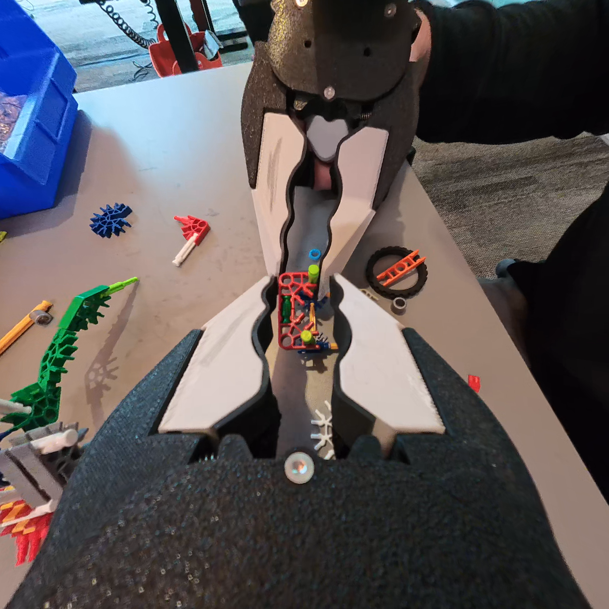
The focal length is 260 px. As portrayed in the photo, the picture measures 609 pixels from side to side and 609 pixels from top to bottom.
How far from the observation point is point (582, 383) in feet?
0.642

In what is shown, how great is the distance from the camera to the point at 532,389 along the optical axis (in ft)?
0.524

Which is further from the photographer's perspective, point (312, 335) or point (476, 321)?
point (476, 321)

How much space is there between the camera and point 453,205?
114.8 cm

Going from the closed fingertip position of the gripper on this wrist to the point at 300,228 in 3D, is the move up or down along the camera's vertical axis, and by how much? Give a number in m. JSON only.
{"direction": "up", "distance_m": 0.052}

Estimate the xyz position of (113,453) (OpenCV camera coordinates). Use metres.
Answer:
(-0.043, 0.033, 0.057)

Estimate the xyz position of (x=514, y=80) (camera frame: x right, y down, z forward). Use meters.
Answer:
(0.177, -0.189, 0.215)

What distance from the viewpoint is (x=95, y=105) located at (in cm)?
33.3

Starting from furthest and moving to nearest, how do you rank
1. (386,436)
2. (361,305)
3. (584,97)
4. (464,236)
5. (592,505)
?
(464,236), (584,97), (592,505), (361,305), (386,436)

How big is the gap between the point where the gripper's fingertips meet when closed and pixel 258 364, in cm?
8.1

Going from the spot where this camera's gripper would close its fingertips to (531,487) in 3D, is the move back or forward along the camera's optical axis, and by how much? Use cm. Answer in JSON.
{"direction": "back", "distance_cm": 10.0}

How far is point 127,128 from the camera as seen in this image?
0.307 metres

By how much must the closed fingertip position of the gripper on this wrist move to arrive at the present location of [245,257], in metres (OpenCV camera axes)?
(-0.050, -0.024, 0.065)

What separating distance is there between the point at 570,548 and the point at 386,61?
0.260 m

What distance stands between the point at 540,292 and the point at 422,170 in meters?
1.256

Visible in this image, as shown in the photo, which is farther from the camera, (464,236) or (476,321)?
(464,236)

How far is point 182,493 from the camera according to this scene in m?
0.048

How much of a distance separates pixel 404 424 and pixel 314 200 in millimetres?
217

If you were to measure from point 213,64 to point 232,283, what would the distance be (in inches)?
70.30

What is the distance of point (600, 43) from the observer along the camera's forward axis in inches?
8.12

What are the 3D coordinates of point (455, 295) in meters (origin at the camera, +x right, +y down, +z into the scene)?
(0.112, -0.006, 0.190)

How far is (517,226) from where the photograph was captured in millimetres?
1075

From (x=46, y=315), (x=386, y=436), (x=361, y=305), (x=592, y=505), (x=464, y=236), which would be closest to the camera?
(x=386, y=436)

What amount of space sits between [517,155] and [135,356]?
1.756 meters

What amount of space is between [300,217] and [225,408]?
0.643 feet

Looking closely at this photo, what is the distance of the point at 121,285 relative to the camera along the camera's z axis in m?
0.194
